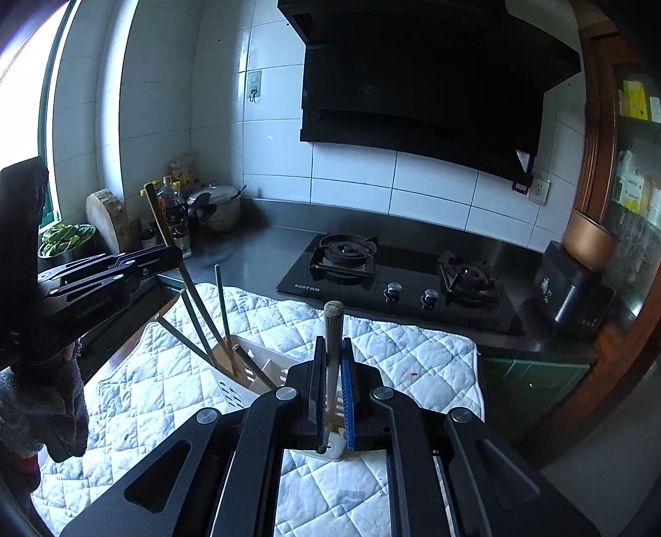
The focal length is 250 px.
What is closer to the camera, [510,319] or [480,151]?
[510,319]

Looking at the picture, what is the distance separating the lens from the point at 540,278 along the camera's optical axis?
651 millimetres

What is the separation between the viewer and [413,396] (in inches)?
15.79

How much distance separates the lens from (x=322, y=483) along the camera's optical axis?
269 millimetres

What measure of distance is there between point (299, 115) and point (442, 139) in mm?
550

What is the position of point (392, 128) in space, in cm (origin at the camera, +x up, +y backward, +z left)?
(52.5, -74.4, -21.6)

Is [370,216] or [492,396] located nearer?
[492,396]

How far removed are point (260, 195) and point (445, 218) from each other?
79.7 centimetres

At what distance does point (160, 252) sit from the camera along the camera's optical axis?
6.27 inches

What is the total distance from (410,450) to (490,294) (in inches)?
32.11

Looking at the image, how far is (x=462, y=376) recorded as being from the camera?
0.432m

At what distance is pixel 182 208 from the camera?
0.800 meters

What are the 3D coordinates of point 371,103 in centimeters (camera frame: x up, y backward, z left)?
(59.7, -69.5, -14.0)

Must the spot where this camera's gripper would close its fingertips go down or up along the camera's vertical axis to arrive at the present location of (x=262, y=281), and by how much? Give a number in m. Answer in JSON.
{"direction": "up", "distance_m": 0.035}

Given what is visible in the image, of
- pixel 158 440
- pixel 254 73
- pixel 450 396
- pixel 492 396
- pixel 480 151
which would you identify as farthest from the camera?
pixel 254 73

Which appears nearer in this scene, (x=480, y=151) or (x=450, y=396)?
(x=450, y=396)

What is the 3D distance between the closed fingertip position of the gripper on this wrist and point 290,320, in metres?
0.439

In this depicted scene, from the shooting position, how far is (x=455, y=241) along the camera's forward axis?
92.9 centimetres

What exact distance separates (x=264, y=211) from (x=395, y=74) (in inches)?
30.49

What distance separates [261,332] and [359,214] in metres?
0.652

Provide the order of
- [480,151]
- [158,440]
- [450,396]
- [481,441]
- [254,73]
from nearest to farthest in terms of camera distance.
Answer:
[481,441] → [158,440] → [450,396] → [480,151] → [254,73]

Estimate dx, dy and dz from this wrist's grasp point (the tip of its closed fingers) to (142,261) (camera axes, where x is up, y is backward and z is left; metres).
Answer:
(0.051, -0.016, 0.135)

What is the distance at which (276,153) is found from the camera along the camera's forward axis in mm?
949

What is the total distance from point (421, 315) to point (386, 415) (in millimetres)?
614

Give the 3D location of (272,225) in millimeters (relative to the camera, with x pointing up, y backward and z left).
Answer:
(248, -1091, 252)

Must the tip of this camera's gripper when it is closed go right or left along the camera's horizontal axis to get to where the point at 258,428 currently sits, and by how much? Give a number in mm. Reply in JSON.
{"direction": "left", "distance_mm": 20}

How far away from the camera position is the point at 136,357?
40.6 cm
